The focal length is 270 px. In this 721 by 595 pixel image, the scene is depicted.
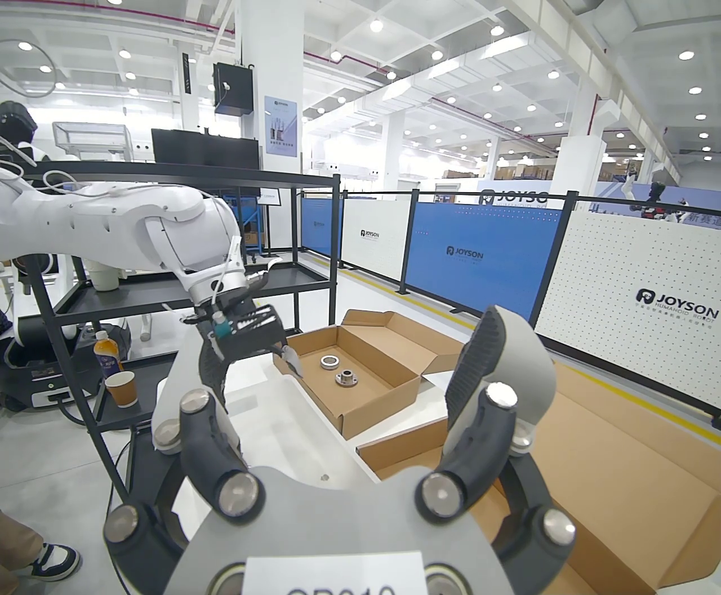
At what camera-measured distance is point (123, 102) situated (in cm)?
434.5

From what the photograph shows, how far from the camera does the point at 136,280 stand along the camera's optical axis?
2.982ft

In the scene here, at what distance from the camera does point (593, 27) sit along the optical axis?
8.604ft

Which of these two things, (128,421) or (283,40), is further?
(283,40)

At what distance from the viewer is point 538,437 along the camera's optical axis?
39.2cm

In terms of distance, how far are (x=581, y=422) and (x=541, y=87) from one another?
538.1cm

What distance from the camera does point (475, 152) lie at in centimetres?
588.4

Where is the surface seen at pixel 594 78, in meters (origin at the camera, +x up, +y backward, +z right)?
(2.452, -2.816, 2.801)

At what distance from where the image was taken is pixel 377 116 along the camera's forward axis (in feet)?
17.76

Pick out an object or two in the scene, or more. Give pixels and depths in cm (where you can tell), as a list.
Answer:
- flange (346, 376): 61.7 cm
- ring (329, 362)
- paper cup (121, 390): 72.6 cm
- bottle (107, 352): 79.8 cm

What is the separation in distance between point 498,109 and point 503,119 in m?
0.55

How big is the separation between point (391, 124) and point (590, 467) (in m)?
6.18

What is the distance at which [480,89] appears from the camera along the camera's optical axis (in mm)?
4177

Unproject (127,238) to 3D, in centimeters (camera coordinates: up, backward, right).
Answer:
(6.6, -33.6, -28.9)

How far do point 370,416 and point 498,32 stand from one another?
14.308 ft

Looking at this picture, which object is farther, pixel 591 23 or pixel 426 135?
pixel 426 135

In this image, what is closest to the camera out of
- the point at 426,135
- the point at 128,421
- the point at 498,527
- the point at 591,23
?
the point at 498,527

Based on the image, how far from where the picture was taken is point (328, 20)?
3.08 meters
